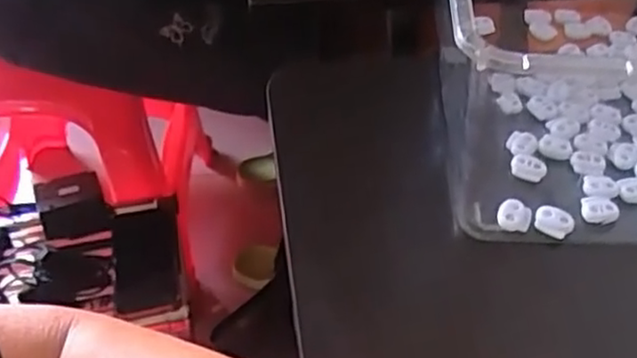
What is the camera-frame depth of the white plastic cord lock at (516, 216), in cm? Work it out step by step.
Edges: (496, 216), (532, 216)
Physical size across the line of sight ≈ 2.1 cm
Size in pixels = 532 - 496 = 36 px
Focal length ≈ 680 px
Distance = focal length * physical size / size in pixels = 680 * 2.1 / 36 = 39.7 cm
